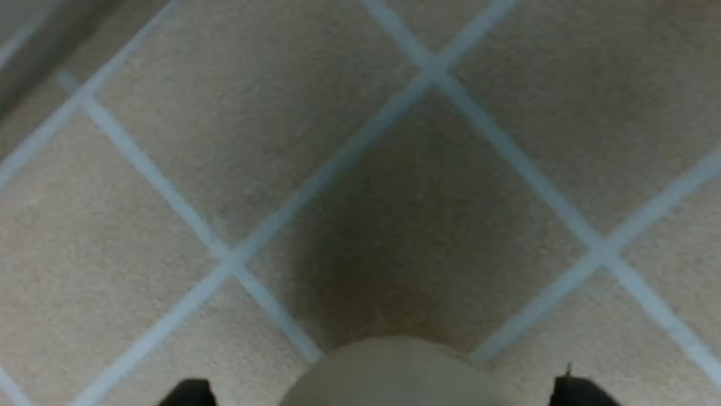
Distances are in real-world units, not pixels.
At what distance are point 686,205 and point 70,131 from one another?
0.10m

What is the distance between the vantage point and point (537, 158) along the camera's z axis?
0.14 m

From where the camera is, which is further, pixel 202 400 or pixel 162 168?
pixel 162 168

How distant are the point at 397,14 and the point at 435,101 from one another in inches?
0.60

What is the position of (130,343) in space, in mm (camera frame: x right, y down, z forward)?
(-41, 25, 151)

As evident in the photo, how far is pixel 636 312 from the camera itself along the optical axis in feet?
0.45

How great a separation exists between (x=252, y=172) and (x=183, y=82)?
0.063 feet

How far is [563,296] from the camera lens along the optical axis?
0.453 ft

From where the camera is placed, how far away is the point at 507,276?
0.14 m

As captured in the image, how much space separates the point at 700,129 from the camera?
133 millimetres

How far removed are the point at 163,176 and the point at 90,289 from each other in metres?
0.02

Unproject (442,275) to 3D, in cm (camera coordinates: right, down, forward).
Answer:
(1.3, 1.2, 14.1)

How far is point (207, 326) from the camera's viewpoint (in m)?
0.15

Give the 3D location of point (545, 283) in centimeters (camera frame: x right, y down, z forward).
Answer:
(3.0, 1.3, 13.8)

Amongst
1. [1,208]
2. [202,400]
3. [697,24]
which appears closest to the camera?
[202,400]

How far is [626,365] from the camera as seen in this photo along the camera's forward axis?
13.7 centimetres

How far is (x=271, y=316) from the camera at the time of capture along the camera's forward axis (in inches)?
5.76

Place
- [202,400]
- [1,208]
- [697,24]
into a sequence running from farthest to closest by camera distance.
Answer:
[1,208]
[697,24]
[202,400]

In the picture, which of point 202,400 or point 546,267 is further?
point 546,267

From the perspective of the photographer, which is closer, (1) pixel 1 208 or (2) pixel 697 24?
(2) pixel 697 24

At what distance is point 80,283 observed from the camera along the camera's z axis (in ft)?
0.50

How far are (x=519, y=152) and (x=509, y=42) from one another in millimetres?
18

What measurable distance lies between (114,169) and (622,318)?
89mm
